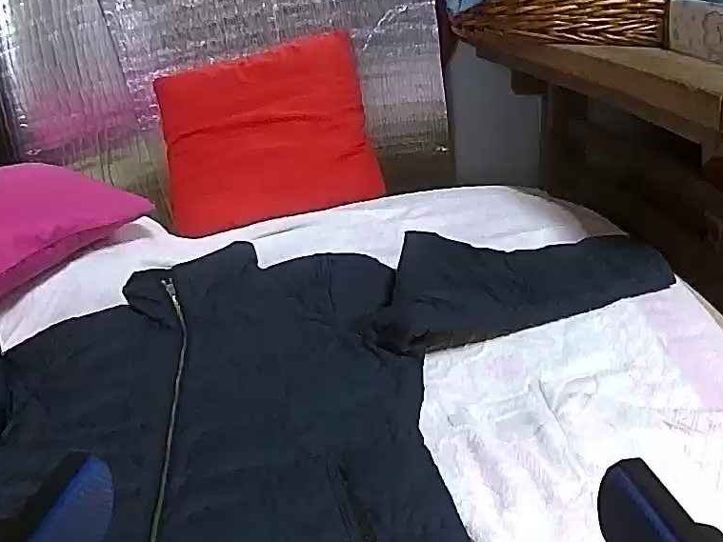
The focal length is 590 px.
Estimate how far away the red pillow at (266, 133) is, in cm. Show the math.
Actual size ≈ 39.2 cm
Endpoints: (167, 156), (363, 112)
Size in pixels = √((363 − 167)² + (156 − 112)²) = 201 px
Distance = focal length × actual size ÷ size in pixels = 590 × 39.2 ÷ 201 = 115.1 cm
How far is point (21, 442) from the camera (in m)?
0.533
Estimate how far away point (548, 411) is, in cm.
50.0
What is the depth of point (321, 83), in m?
1.099
